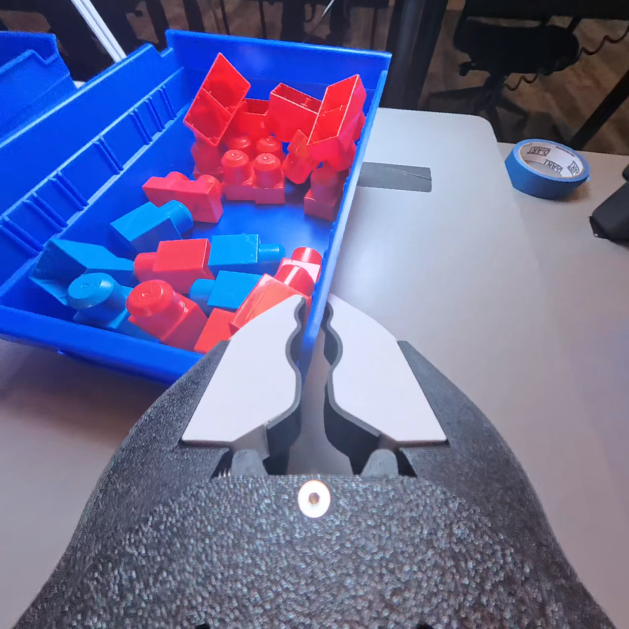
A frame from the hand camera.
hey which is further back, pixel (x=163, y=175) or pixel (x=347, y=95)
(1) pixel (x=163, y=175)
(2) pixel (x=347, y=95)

(1)

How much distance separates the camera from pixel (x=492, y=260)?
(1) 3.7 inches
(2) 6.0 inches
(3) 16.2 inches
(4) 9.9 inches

(4)

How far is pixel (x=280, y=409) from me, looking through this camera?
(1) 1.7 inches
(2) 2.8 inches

(2)

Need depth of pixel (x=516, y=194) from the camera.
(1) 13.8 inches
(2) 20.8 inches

(1)

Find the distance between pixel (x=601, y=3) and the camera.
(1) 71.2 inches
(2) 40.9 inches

(2)

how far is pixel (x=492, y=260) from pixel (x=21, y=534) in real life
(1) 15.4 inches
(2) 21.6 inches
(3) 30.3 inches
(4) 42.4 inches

(1)

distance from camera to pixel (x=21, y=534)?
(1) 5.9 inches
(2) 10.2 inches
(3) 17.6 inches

(1)

